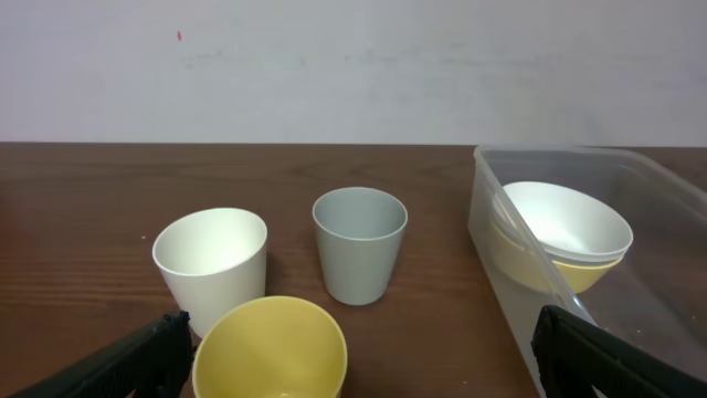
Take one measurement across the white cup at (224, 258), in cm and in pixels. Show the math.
True span ≈ 7.3 cm
Endpoints: (171, 289), (267, 233)
Apparent span = √((267 - 171)² + (289 - 233)²) = 111 px
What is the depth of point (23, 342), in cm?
27.2
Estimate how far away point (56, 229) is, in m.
0.387
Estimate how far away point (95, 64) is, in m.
0.514
